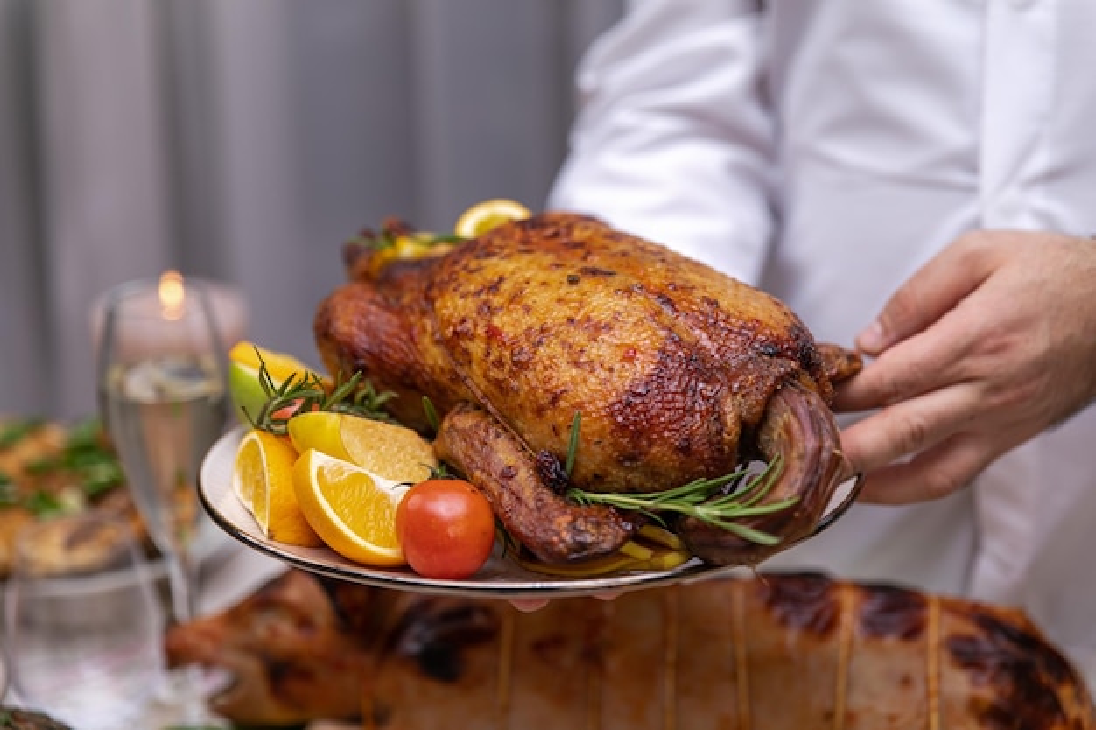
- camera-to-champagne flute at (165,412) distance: 108.6 centimetres
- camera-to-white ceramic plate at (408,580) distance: 77.0 centimetres
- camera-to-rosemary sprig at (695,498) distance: 78.5 centimetres
